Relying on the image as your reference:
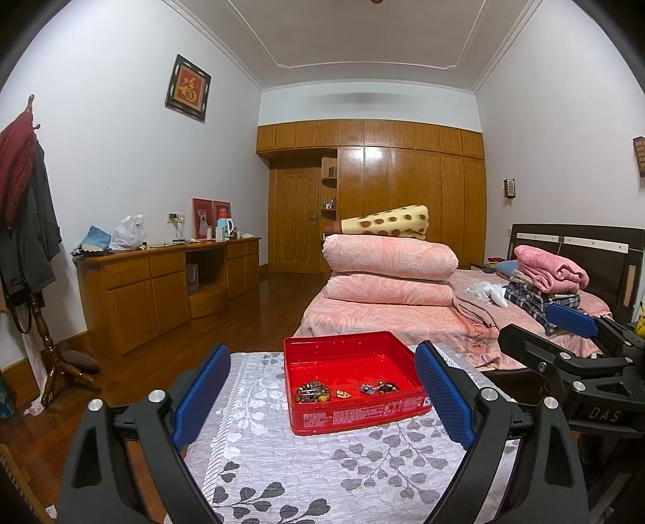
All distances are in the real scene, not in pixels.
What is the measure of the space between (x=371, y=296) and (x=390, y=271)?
14.5 cm

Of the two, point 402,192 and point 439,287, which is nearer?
point 439,287

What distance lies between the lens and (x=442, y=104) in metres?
2.906

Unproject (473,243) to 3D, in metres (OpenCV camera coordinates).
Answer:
(2.228, -0.463, 3.167)

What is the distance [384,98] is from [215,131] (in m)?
2.558

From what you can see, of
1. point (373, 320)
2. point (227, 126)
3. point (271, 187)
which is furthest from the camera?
point (271, 187)

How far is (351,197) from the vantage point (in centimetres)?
342.3

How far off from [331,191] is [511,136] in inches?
113.22

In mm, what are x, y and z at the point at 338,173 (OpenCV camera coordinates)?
(226, -1466, 3392)

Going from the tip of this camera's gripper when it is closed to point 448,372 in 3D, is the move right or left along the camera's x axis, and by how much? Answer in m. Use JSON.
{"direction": "right", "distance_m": 0.051}

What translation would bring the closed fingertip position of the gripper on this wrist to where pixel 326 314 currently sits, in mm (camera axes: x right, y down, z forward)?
(15, 130, 895)

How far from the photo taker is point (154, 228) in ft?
5.961

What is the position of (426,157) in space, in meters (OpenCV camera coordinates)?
(1.512, -1.706, 3.099)

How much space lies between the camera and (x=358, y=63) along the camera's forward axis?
2.586 metres

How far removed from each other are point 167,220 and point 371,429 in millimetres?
2373

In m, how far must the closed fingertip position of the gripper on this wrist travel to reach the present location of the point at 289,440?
0.280

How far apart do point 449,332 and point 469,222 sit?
2.956m

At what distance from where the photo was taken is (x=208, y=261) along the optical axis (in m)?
2.291

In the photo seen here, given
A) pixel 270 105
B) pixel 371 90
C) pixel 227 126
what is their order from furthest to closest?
pixel 270 105 > pixel 371 90 > pixel 227 126

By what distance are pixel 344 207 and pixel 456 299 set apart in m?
2.635

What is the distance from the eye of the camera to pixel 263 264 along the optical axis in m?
4.131

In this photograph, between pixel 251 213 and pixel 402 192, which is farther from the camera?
pixel 251 213

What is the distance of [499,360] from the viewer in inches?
32.68

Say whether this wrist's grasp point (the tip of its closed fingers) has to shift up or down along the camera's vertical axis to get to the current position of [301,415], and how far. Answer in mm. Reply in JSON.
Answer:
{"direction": "down", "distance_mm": 166}

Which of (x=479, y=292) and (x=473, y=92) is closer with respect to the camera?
(x=479, y=292)

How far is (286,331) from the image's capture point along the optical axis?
1.908 meters

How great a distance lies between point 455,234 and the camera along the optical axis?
3.209m
